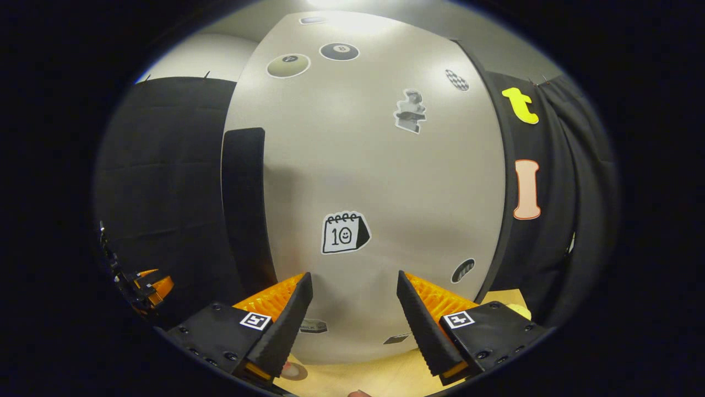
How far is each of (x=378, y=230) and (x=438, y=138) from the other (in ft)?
0.435

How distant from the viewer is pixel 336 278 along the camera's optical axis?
16.3 centimetres

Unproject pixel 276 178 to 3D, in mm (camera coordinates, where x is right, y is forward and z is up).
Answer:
(-67, 140, 23)

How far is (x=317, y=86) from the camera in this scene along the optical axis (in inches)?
5.39

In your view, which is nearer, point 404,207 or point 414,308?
point 414,308

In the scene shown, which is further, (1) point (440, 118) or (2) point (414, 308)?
(1) point (440, 118)

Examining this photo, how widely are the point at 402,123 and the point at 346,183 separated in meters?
0.093

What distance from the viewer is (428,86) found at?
162mm

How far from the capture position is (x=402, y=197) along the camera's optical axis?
168 mm

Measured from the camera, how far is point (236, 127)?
0.124 m

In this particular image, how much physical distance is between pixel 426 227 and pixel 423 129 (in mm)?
122

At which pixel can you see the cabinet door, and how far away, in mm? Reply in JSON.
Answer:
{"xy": [363, 182], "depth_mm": 157}

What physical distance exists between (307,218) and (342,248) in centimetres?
4.6

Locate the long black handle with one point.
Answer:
[245,204]

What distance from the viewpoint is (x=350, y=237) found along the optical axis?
16.1cm

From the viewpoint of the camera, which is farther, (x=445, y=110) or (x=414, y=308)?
(x=445, y=110)

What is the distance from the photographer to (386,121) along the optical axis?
15.6cm

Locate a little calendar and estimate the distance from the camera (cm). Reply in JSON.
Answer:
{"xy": [344, 233], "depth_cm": 15.9}

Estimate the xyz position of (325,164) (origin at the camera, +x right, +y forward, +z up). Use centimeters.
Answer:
(-2.5, 14.8, 3.8)

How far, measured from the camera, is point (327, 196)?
5.98 inches
